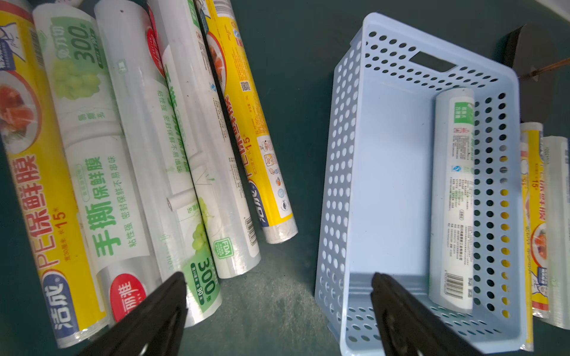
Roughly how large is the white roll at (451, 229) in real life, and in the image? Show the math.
Real span: about 29.6 cm
Edge pixels: (450, 309), (453, 89)
Span in the image = sqrt((453 - 450)^2 + (309 - 89)^2) = 220 px
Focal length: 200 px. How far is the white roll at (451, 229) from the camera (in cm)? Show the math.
Depth = focal length * real span / span in the image = 200 * 29.6 / 220 = 26.9 cm
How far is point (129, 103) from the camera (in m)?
0.19
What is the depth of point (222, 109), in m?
0.25
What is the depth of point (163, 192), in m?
0.18
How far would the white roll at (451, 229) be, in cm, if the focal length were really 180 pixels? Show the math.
Depth = focal length * real span / span in the image = 180 * 29.6 / 220 = 24.2 cm
